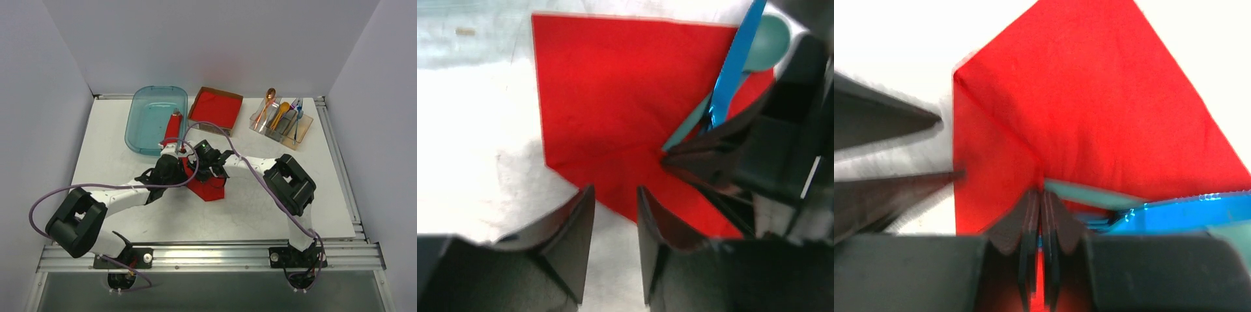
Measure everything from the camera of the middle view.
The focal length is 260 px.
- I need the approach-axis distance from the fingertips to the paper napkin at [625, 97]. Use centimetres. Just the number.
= 7.0
